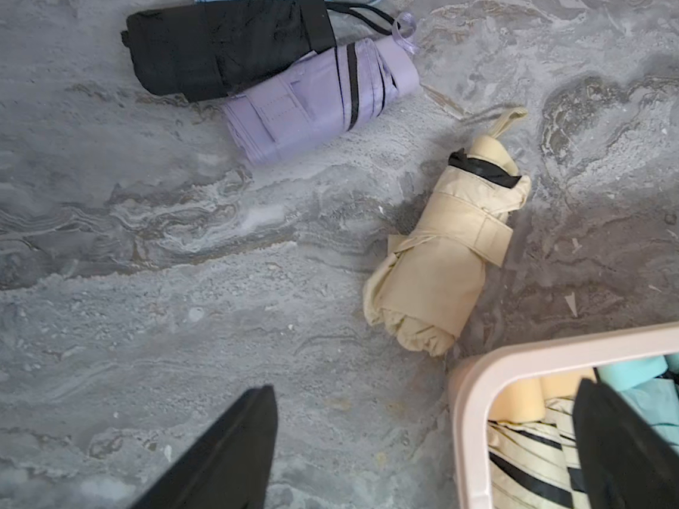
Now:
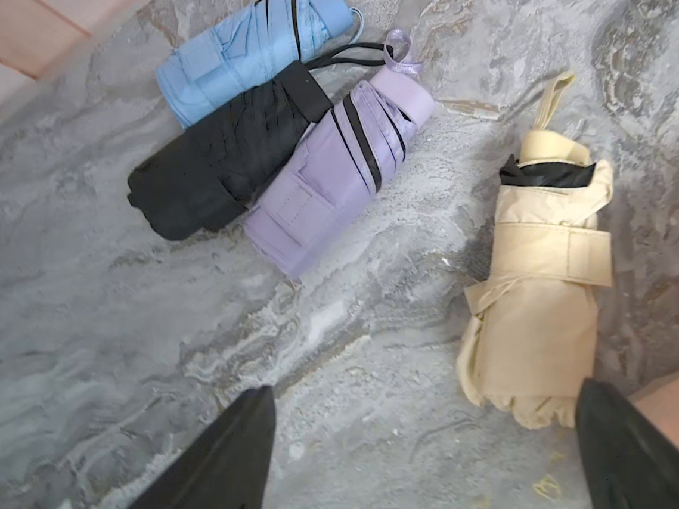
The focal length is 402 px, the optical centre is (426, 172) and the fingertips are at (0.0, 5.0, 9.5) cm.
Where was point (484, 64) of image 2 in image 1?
[465, 74]
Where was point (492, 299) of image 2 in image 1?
[412, 244]
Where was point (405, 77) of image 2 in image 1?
[403, 52]
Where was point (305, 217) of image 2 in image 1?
[285, 120]
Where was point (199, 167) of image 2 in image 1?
[201, 39]
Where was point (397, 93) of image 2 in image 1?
[393, 62]
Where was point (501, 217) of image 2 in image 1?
[439, 188]
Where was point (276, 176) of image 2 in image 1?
[266, 80]
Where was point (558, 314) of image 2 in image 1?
[457, 270]
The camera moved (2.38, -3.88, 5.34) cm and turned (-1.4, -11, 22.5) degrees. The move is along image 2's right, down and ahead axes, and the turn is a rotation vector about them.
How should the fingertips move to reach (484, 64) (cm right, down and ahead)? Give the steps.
Match in image 1: (465, 74)
Lens distortion: small
Corrected for the turn = (465, 74) rotated by (1.4, 11, -22.5) degrees = (499, 38)
Parallax in y = 38 - 64 = -26 px
Pixels from centre = 38 - 172 = -134 px
Depth = (focal length × move down - pixels from centre × move ahead) / parallax = (402 × (-3.88) - (-134) × 5.34) / (-26) = (-1559.76 - (-715.56)) / (-26) = -844.2 / (-26) = 32.5 cm
Right of the camera ≈ 4.7 cm
Down from the camera ≈ -8.2 cm
From the fingertips = (right, down, depth) - fingertips = (4.7, -8.2, 32.5) - (0.0, 5.0, 9.5) = (4.7, -13.2, 23.0) cm
Is that point where the fingertips would close? no
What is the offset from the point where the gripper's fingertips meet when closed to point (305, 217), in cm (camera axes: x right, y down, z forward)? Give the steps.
Match in image 1: (285, 120)
Lens distortion: small, but non-square pixels can throw off triangulation
Estimated depth ≈ 26.1 cm
Right of the camera ≈ -7.9 cm
Down from the camera ≈ 2.7 cm
From the fingertips = (right, down, depth) - fingertips = (-7.9, 2.7, 26.1) - (0.0, 5.0, 9.5) = (-7.9, -2.3, 16.6) cm
Is that point where the fingertips would close? no
